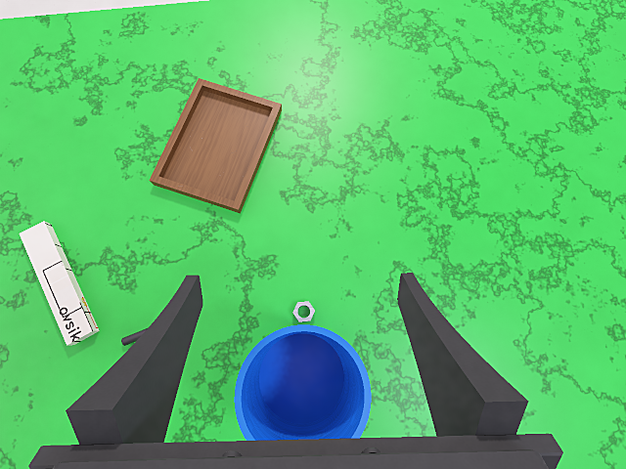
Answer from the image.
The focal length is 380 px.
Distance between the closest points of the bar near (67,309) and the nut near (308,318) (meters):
0.19
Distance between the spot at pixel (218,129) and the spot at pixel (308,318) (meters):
0.23
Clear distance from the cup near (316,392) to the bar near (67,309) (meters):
0.16
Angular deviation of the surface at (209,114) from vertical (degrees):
90
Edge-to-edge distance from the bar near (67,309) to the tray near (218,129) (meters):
0.11
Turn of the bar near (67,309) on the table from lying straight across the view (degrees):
59
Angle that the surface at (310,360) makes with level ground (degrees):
0
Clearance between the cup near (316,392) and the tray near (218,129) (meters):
0.13
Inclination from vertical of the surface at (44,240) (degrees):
90
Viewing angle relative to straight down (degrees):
15
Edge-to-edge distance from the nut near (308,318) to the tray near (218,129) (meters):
0.11
